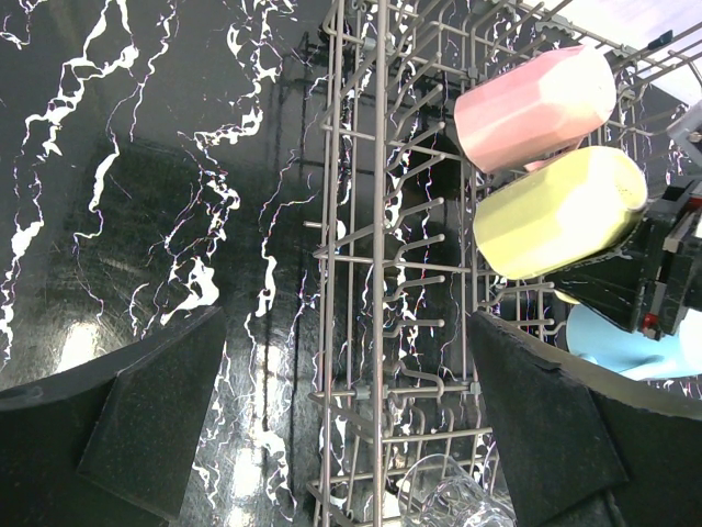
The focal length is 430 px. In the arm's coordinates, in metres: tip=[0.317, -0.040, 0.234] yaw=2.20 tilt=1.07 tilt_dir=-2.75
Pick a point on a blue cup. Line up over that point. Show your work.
Blue cup: at (634, 356)
Spot straight below the gripper: (243, 327)
Error right in the picture ~ 0.325 m
Error up in the picture ~ -0.020 m
Picture right, in the arm's axes = (cos(yaw), sin(yaw)) = (cos(2.20), sin(2.20)) = (-0.589, 0.808)
Picture up, in the arm's axes = (-sin(yaw), cos(yaw)) = (-0.808, -0.589)
Move = error right * picture right + error up * picture up = 0.325 * (-0.589, 0.808) + (-0.020) * (-0.808, -0.589) = (-0.175, 0.274) m
Target = tip + move = (0.317, -0.040) + (-0.175, 0.274) = (0.142, 0.234) m
Distance to move = sqrt((-0.175)**2 + 0.274**2) = 0.325 m
Already lined up (within 0.02 m)? 0.325 >= 0.02, so no
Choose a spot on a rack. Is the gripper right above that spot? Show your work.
Rack: at (468, 46)
Spot straight below the gripper: (243, 327)
Error right in the picture ~ 0.232 m
Error up in the picture ~ 0.320 m
Picture right, in the arm's axes = (cos(yaw), sin(yaw)) = (cos(2.20), sin(2.20)) = (-0.589, 0.808)
Picture up, in the arm's axes = (-sin(yaw), cos(yaw)) = (-0.808, -0.589)
Move = error right * picture right + error up * picture up = 0.232 * (-0.589, 0.808) + 0.320 * (-0.808, -0.589) = (-0.395, -0.001) m
Target = tip + move = (0.317, -0.040) + (-0.395, -0.001) = (-0.078, -0.041) m
Distance to move = sqrt((-0.395)**2 + (-0.001)**2) = 0.395 m
Lined up (within 0.02 m)? 0.395 >= 0.02, so no
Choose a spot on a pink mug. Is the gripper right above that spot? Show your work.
Pink mug: at (534, 110)
Spot straight below the gripper: (243, 327)
Error right in the picture ~ 0.197 m
Error up in the picture ~ 0.173 m
Picture right, in the arm's axes = (cos(yaw), sin(yaw)) = (cos(2.20), sin(2.20)) = (-0.589, 0.808)
Picture up, in the arm's axes = (-sin(yaw), cos(yaw)) = (-0.808, -0.589)
Move = error right * picture right + error up * picture up = 0.197 * (-0.589, 0.808) + 0.173 * (-0.808, -0.589) = (-0.256, 0.057) m
Target = tip + move = (0.317, -0.040) + (-0.256, 0.057) = (0.061, 0.017) m
Distance to move = sqrt((-0.256)**2 + 0.057**2) = 0.262 m
Lined up (within 0.02 m)? 0.262 >= 0.02, so no
